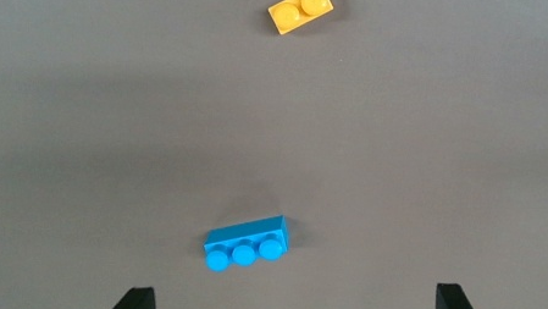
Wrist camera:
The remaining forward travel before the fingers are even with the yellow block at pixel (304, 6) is 329 millimetres.
